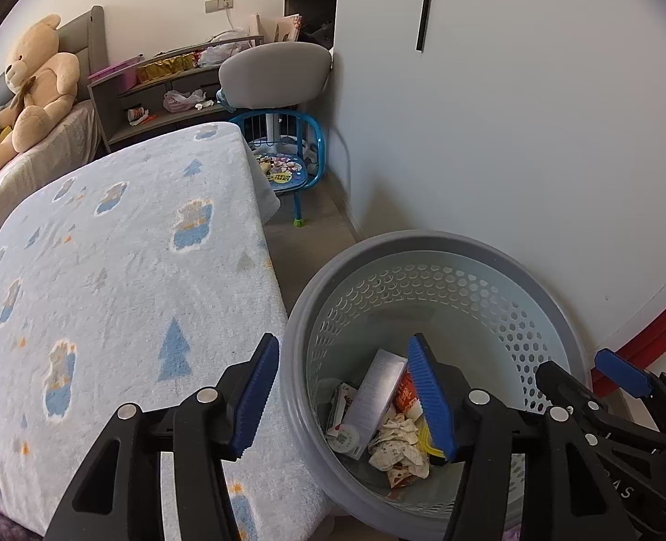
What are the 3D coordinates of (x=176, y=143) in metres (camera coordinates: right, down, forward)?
(-0.303, -0.245, 0.449)

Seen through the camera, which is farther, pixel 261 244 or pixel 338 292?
pixel 261 244

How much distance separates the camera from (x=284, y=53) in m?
0.645

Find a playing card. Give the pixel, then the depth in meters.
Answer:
(344,398), 0.351 meters

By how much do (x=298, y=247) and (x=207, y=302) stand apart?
2.264 feet

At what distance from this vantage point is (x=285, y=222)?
0.980 metres

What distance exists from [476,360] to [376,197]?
52.1 centimetres

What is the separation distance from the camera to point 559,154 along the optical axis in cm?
22.5

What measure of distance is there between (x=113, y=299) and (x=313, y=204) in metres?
0.879

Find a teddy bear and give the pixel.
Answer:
(32,94)

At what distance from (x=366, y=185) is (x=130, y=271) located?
656 mm

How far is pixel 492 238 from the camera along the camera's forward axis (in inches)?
14.57

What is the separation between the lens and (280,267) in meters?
0.858

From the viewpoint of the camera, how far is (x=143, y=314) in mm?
216

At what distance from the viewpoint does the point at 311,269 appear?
856 millimetres

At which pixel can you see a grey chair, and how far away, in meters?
(272, 72), 0.690 meters

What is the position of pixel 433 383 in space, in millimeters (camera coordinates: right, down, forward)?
(33, 37, 85)

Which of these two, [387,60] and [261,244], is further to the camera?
[387,60]

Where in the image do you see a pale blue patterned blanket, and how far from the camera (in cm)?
[109, 284], 23.4 cm

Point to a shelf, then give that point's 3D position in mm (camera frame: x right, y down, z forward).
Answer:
(156,94), at (-921, -912, 1056)

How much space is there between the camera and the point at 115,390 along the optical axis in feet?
0.547
